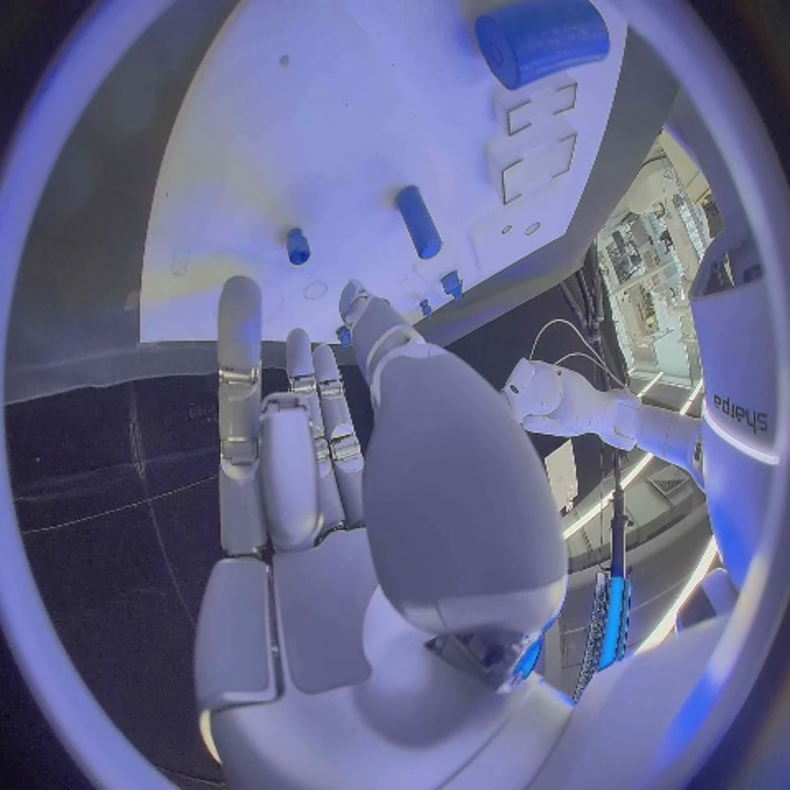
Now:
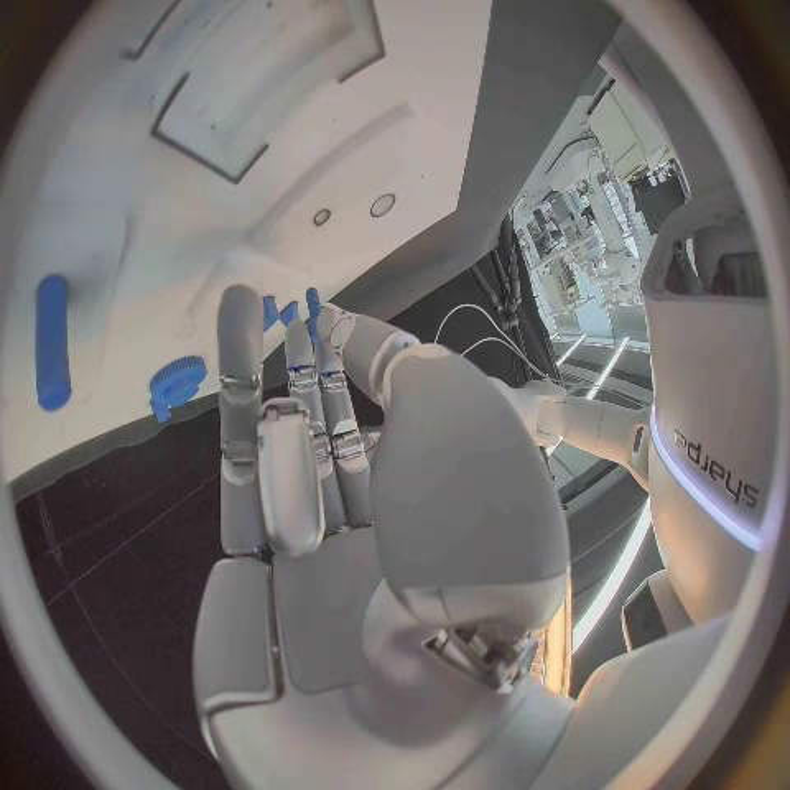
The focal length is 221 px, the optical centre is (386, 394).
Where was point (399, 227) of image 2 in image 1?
[530, 244]
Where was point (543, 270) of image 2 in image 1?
[623, 297]
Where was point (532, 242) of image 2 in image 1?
[611, 266]
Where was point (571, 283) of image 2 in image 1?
[650, 313]
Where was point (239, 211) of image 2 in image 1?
[478, 213]
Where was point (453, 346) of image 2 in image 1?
[542, 355]
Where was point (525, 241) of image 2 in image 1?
[604, 264]
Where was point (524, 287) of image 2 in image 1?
[605, 308]
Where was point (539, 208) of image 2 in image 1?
[617, 230]
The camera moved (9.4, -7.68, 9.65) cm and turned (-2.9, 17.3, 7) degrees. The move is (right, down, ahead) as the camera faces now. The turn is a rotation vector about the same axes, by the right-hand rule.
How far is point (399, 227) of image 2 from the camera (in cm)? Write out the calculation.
Same point in image 1: (530, 244)
Lens distortion: too large to triangulate
Estimated depth: about 20.4 cm
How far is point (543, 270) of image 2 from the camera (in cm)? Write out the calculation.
Same point in image 1: (623, 297)
Lens distortion: too large to triangulate
Estimated depth: about 257.0 cm
